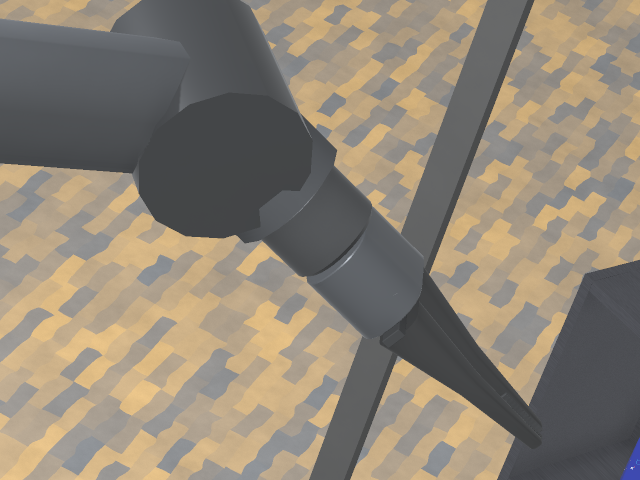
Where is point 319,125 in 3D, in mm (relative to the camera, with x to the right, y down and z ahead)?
(-1, -183, 3986)

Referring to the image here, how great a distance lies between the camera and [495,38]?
2.306m

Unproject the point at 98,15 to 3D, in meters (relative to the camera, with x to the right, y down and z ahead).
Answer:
(-0.360, -0.365, 4.068)

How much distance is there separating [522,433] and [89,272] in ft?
6.744

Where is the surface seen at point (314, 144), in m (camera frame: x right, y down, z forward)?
(-0.003, -0.054, 1.410)

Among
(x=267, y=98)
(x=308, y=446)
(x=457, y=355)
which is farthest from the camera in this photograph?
(x=308, y=446)

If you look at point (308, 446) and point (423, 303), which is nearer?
point (423, 303)

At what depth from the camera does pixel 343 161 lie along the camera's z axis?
392.0 cm

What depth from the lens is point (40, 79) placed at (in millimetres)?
1297

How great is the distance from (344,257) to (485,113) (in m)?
0.948

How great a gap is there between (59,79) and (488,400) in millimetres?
339

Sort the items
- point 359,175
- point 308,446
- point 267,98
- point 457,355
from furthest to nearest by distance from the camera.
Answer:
point 359,175
point 308,446
point 457,355
point 267,98

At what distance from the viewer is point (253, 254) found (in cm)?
364.4

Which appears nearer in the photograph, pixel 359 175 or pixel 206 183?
pixel 206 183

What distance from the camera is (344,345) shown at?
11.570 feet

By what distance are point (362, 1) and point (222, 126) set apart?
3.027 metres

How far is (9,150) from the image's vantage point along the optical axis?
130.6 centimetres

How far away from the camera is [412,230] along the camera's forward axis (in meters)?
2.434

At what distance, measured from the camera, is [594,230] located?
3965 millimetres

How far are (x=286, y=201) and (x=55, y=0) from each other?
272.5 cm

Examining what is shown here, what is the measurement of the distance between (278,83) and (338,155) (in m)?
2.551

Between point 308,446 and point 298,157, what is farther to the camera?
point 308,446

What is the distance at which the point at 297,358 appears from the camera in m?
3.471
